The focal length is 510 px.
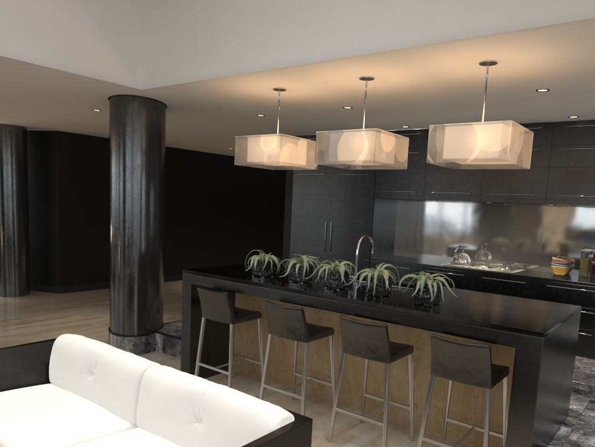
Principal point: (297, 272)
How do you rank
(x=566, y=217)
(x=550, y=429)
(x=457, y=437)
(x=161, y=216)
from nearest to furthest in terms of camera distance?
(x=550, y=429) < (x=457, y=437) < (x=161, y=216) < (x=566, y=217)

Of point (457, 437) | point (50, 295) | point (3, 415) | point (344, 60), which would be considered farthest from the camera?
point (50, 295)

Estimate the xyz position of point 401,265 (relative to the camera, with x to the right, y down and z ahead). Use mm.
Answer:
(1375, -93, 6800)

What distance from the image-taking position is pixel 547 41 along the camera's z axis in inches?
119

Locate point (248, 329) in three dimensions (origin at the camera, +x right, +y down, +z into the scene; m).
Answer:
(-0.49, 0.56, 5.10)

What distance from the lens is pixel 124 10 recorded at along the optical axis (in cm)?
470

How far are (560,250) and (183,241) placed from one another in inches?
287

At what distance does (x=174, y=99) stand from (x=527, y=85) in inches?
133

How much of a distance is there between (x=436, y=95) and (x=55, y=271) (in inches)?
277

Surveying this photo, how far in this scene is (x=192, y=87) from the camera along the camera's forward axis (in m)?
4.74

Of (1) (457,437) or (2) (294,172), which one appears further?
(2) (294,172)

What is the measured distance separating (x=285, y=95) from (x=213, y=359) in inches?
104

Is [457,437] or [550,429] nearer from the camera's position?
[550,429]

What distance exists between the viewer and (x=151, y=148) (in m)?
5.44

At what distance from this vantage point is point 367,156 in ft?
12.5

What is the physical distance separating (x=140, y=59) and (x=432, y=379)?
12.9 ft

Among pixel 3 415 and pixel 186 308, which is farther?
pixel 186 308

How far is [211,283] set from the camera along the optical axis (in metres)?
4.53

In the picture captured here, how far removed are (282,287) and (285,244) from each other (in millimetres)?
4009

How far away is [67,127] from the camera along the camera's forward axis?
26.3 feet

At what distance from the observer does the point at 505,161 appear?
3229 millimetres

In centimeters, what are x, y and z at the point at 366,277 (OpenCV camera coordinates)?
(52, 3, 383)

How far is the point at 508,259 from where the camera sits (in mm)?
6619
